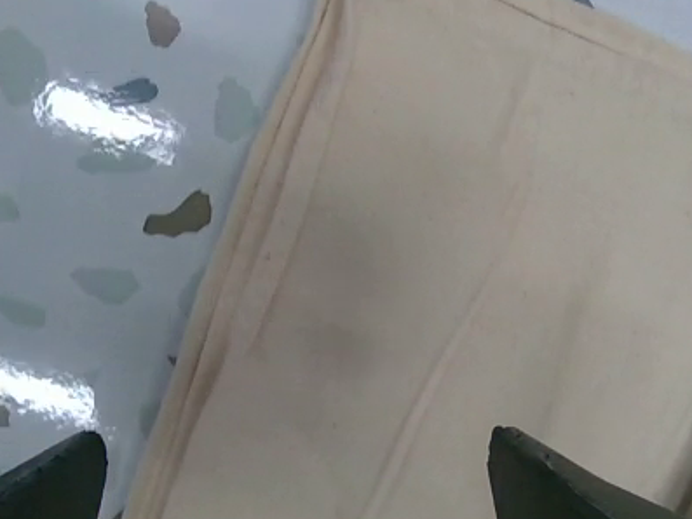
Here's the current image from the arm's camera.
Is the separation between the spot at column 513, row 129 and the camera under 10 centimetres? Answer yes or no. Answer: No.
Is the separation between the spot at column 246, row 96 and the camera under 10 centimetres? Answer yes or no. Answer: No.
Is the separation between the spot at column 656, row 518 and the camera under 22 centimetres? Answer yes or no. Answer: Yes.
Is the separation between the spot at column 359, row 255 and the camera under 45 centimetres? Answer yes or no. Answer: Yes.
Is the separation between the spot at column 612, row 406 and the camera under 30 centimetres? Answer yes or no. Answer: Yes.
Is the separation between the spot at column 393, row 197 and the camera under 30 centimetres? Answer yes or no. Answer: Yes.
